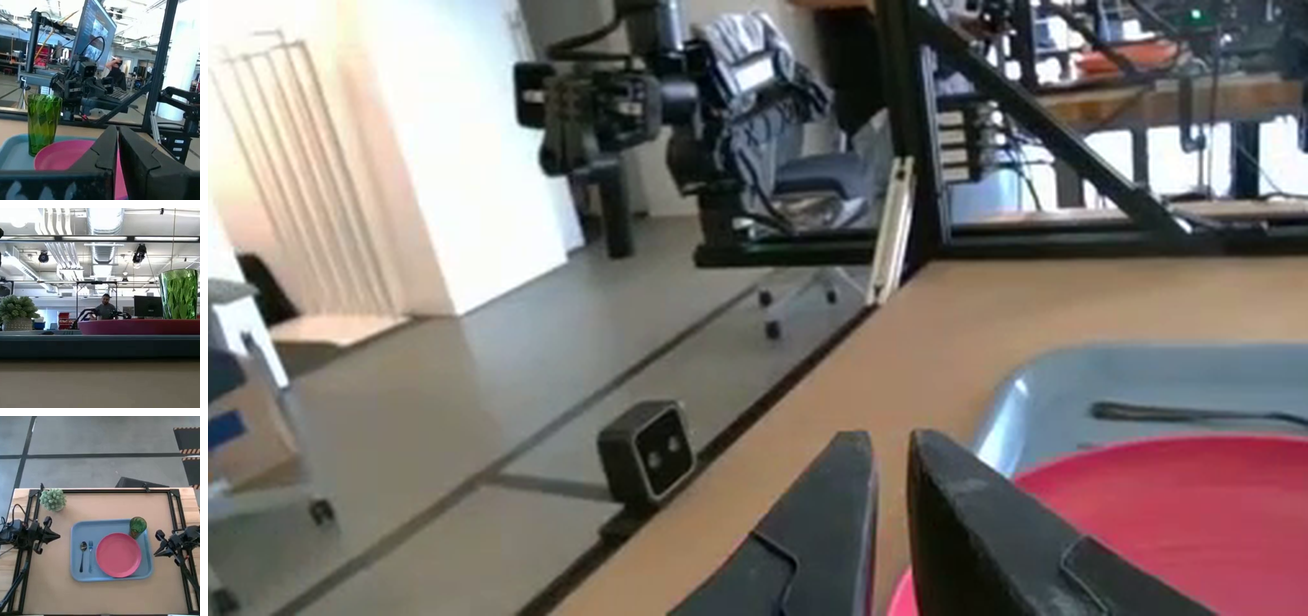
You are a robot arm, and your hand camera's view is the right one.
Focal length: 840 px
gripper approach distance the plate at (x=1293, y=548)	195 mm
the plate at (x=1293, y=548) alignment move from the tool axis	right by 182 mm and down by 144 mm
